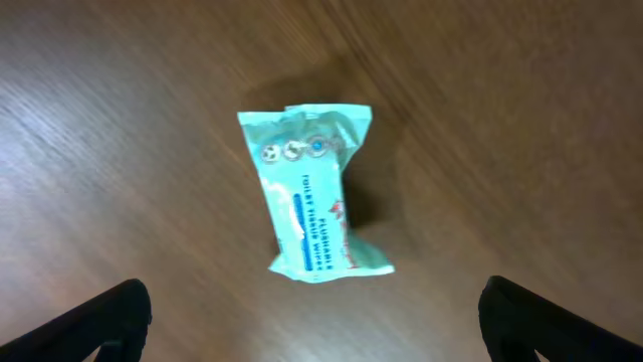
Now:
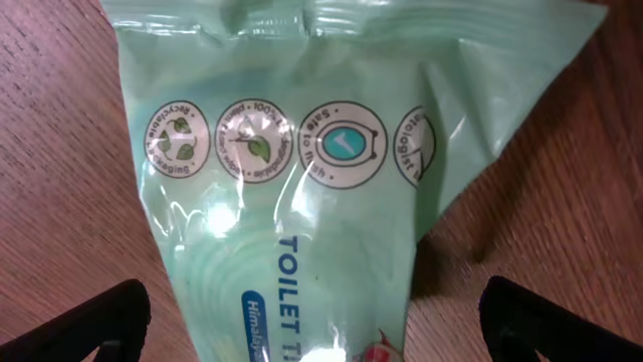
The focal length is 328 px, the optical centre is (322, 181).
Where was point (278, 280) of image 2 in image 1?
[304, 187]
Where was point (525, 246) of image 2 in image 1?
[405, 190]
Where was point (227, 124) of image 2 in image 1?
[284, 146]
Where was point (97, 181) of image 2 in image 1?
[225, 184]
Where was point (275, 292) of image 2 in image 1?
[303, 191]
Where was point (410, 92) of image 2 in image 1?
[332, 130]
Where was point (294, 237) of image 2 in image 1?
[307, 173]
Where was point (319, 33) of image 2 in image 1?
[307, 118]
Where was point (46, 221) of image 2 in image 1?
[201, 206]
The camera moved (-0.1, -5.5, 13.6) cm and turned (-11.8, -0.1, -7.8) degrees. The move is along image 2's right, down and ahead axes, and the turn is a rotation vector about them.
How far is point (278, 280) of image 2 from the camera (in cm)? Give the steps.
Match in image 1: (304, 187)
Lens distortion: small
With the camera's turn undone = (304, 187) rotated by (11.8, 0.1, 7.8) degrees = (308, 116)
Parallax in y = 116 − 280 = -164 px
Pixels from centre = 116 − 181 = -65 px
Depth = (focal length × move down − pixels from centre × move ahead) ÷ parallax = (328 × (-5.5) − (-65) × 13.6) ÷ (-164) = (-1804 − (-884)) ÷ (-164) = -920 ÷ (-164) = 5.6 cm
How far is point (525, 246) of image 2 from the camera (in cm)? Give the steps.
Match in image 1: (405, 190)
Lens distortion: small
With the camera's turn undone = (405, 190) rotated by (11.8, 0.1, 7.8) degrees = (409, 134)
Parallax in x = 409 − 525 = -116 px
Pixels from centre = 409 − 322 = 87 px
Depth = (focal length × move right − pixels from centre × move ahead) ÷ parallax = (328 × (-0.1) − 87 × 13.6) ÷ (-116) = (-32.8 − 1183.2) ÷ (-116) = -1216 ÷ (-116) = 10.5 cm
